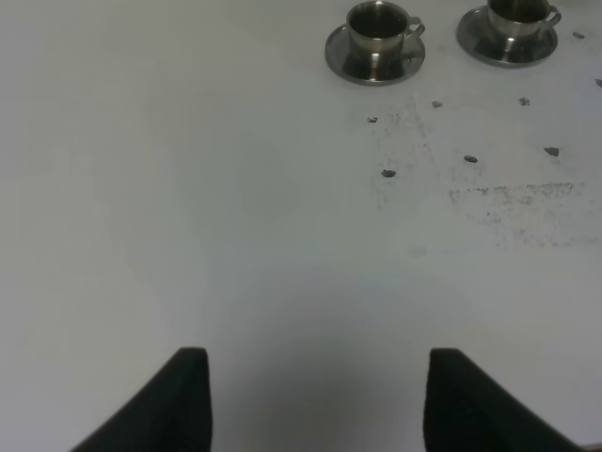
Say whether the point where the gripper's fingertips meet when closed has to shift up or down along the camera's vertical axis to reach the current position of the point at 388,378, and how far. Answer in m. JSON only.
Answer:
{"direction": "down", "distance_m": 0.064}

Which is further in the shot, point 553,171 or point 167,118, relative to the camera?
point 167,118

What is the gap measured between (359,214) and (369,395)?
0.143 m

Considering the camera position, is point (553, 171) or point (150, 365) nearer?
point (150, 365)

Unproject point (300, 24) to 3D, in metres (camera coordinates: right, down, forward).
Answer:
(-0.006, -0.209, 0.588)

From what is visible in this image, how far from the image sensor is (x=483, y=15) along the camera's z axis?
1.833 feet

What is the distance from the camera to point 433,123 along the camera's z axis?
1.640 feet

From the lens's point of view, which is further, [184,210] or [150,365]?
[184,210]

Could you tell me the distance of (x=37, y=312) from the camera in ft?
1.290

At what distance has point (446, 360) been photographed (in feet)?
0.365

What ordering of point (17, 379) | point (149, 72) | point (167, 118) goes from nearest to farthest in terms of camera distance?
point (17, 379), point (167, 118), point (149, 72)

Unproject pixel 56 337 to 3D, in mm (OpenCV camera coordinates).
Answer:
(-165, 72, 382)

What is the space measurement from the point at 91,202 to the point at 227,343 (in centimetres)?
16.7

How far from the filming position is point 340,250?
0.421 meters

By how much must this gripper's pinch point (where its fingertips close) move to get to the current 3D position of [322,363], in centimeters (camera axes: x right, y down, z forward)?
(0.7, 5.6, 24.4)

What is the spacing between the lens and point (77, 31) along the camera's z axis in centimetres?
58.5

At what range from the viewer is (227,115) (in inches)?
20.04

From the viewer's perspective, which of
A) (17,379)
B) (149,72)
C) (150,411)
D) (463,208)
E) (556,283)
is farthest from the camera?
(149,72)

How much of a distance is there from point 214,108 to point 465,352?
30.0cm

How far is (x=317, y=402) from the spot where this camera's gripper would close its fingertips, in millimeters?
242

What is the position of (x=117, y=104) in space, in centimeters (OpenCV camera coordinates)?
(-17.1, -11.3, 51.9)

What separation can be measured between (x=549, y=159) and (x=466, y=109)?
0.085 metres

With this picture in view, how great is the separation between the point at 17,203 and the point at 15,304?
0.093 m

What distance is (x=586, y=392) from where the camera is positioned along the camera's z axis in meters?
0.355

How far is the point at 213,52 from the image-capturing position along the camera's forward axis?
56.2cm

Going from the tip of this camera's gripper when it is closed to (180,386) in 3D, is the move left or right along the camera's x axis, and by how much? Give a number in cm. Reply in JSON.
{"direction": "left", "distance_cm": 2.5}

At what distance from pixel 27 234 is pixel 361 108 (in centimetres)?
29.3
